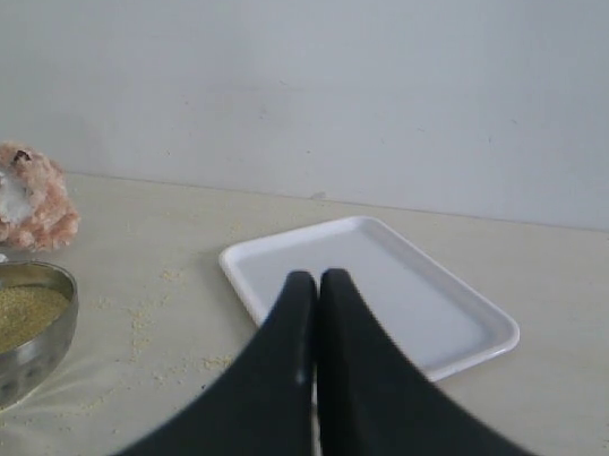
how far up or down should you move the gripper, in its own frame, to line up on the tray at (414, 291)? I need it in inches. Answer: Move the gripper 9.1 inches down.
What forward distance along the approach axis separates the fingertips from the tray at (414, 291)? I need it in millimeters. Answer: Close to 355 millimeters.
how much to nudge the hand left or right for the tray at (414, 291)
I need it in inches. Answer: Looks like 3.7 inches to the right.
